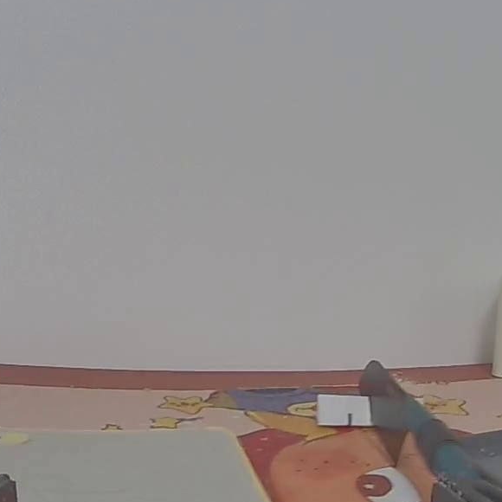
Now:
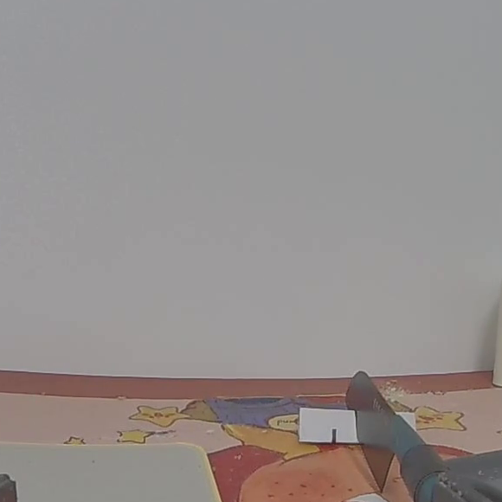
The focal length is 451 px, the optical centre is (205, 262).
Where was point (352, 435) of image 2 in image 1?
[366, 419]
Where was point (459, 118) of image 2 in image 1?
[460, 124]
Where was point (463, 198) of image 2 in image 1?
[464, 200]
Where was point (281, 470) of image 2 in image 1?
[305, 449]
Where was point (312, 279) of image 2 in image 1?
[322, 277]
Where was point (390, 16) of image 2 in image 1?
[396, 28]
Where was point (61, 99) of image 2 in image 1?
[84, 106]
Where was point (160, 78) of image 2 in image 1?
[179, 86]
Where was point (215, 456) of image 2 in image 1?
[243, 438]
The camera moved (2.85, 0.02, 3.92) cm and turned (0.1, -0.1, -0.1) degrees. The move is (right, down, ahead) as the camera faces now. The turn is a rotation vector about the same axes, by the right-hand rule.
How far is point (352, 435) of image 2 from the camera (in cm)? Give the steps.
Match in image 1: (366, 419)
Lens distortion: too large to triangulate
Depth ≈ 39.9 cm
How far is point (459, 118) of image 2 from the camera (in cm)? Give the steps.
Match in image 1: (460, 124)
Lens distortion: too large to triangulate
Depth ≈ 64.7 cm
